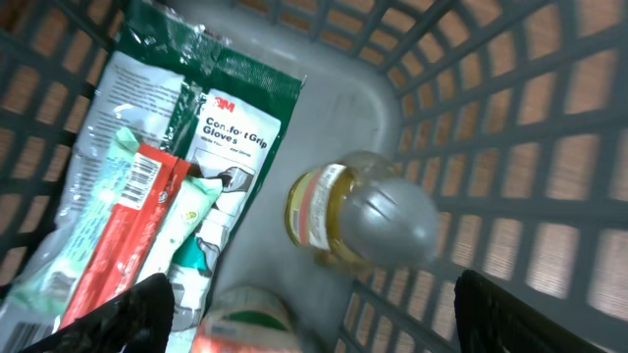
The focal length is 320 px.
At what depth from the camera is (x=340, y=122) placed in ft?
0.896

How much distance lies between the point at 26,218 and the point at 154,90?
0.116 m

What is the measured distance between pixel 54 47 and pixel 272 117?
0.140 meters

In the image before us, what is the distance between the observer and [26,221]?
20.4 centimetres

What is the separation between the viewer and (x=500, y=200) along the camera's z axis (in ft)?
0.488

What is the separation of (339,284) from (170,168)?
15.7 cm

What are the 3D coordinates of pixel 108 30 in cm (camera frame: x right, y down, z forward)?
(-14.1, -10.0, 21.6)

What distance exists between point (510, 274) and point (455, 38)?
14.1 centimetres

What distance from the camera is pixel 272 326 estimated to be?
174 mm

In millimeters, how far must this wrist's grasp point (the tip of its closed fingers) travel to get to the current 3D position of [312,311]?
179

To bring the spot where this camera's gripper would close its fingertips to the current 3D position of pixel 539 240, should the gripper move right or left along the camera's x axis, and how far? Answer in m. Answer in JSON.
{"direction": "right", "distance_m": 0.090}

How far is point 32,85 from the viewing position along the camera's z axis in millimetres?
176

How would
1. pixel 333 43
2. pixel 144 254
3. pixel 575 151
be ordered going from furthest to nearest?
pixel 333 43 → pixel 144 254 → pixel 575 151

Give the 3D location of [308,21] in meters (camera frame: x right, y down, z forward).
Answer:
(-0.005, -0.118, 0.240)

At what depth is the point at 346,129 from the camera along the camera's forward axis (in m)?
0.274

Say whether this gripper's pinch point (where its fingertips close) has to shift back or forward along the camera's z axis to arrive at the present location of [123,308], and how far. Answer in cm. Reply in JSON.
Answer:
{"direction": "back", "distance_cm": 2.4}

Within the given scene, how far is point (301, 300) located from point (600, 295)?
197 mm

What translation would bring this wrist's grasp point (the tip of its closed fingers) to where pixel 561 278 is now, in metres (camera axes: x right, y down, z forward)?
(0.089, 0.003, 0.017)

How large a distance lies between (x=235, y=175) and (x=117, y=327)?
173 millimetres

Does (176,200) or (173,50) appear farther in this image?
(173,50)

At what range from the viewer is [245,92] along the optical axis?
9.80 inches

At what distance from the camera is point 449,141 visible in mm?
201

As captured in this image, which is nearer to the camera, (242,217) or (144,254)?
(144,254)

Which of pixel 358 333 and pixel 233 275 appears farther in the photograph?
pixel 233 275

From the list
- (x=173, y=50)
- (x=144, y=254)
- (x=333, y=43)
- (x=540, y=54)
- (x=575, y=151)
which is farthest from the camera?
(x=333, y=43)

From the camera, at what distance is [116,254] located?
0.195 metres

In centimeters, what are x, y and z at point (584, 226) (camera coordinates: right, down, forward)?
(9.5, 1.8, 11.1)
